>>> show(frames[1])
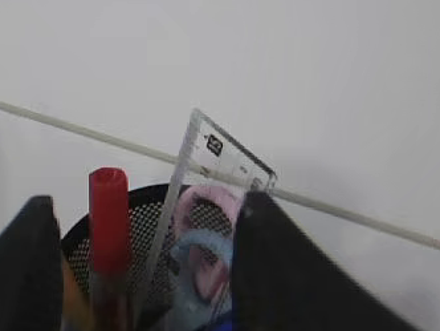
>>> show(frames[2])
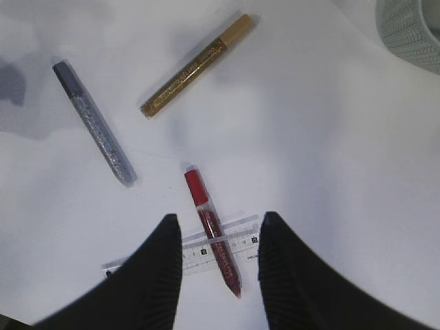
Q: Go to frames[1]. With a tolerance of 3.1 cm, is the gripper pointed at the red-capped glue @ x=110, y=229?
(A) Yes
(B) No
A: B
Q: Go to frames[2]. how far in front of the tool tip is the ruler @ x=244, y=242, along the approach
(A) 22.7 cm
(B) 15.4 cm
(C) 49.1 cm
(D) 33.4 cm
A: B
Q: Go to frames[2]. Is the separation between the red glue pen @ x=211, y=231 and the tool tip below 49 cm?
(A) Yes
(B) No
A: A
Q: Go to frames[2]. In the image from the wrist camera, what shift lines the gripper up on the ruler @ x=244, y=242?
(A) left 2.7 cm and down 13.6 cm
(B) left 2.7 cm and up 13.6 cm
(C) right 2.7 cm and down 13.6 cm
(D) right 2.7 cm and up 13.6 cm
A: C
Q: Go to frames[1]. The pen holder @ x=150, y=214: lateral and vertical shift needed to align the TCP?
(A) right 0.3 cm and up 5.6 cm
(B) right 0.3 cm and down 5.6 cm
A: B
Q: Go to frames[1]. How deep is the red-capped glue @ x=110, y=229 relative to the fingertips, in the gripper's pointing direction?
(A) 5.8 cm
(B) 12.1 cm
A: A
